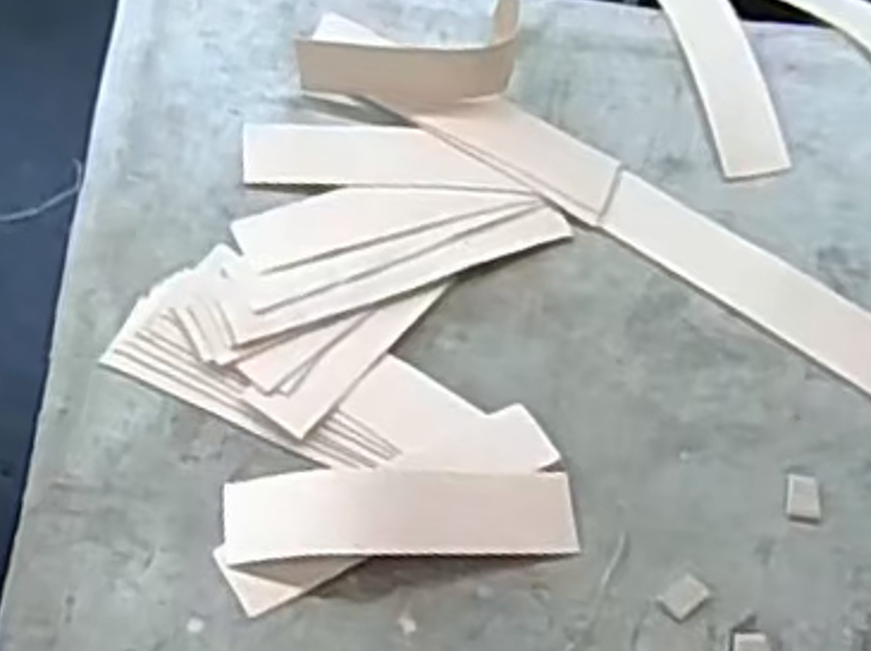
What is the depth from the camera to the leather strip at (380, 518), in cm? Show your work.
Edges: (222, 520), (574, 508)
Actual size parallel to the image plane ≈ 7.9 cm
Apparent size = √((574 - 222)² + (520 - 508)²) = 352 px
Focal length ≈ 1350 px
Distance = focal length × actual size / apparent size = 1350 × 7.9 / 352 = 30.3 cm
